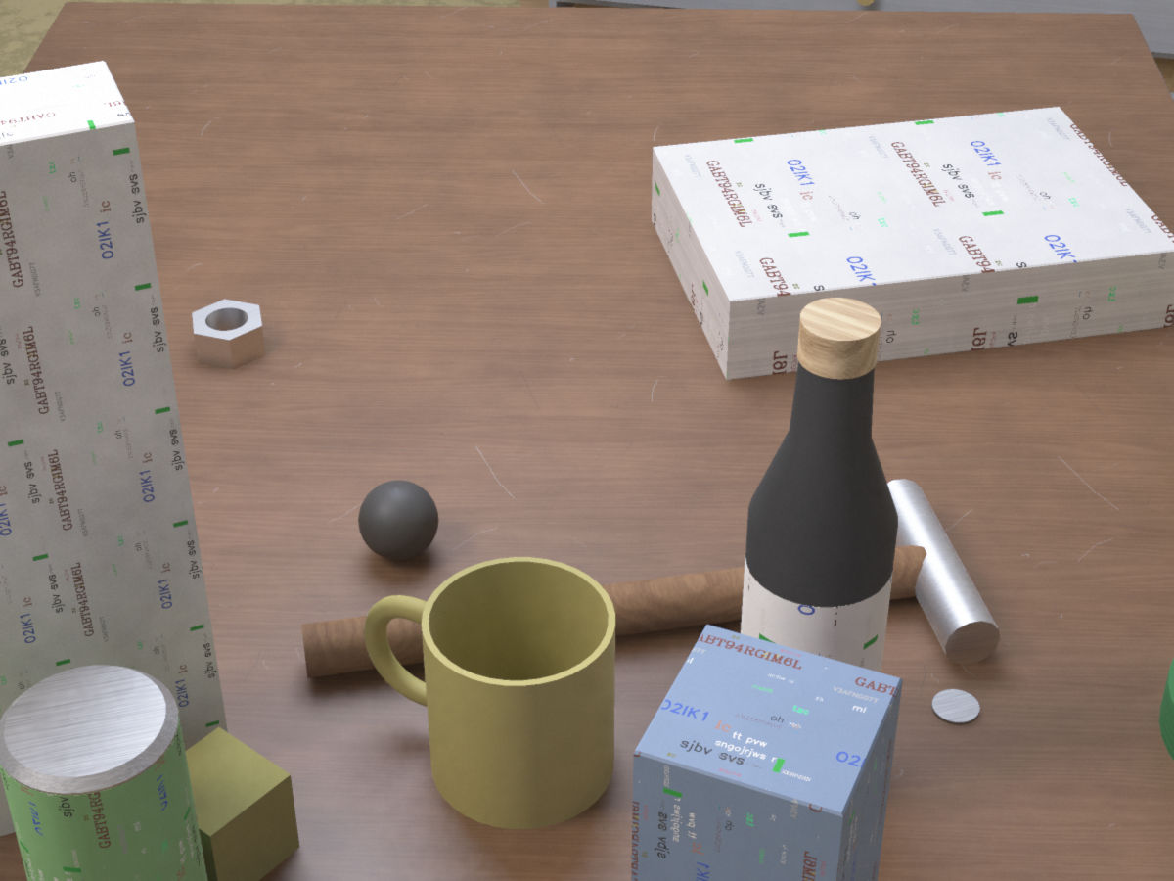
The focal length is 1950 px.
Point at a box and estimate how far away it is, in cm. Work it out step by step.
Position in the image: (911, 236)
Endpoints: (673, 265), (1156, 217)
Apparent size = √((1156 - 673)² + (265 - 217)²) = 485 px
True size ≈ 28.6 cm
Distance = focal length × true size / apparent size = 1950 × 28.6 / 485 = 115.0 cm
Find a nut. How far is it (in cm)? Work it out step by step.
Position in the image: (228, 334)
Endpoints: (194, 338), (261, 330)
Apparent size = √((261 - 194)² + (338 - 330)²) = 67 px
True size ≈ 3.8 cm
Distance = focal length × true size / apparent size = 1950 × 3.8 / 67 = 110.6 cm
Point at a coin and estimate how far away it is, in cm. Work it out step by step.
Position in the image: (955, 707)
Endpoints: (931, 707), (979, 707)
Apparent size = 979 - 931 = 48 px
True size ≈ 2.2 cm
Distance = focal length × true size / apparent size = 1950 × 2.2 / 48 = 89.4 cm
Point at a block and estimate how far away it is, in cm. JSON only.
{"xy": [241, 809], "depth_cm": 78.1}
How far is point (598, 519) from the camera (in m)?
1.002
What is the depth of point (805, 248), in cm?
111.7
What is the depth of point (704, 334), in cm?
114.0
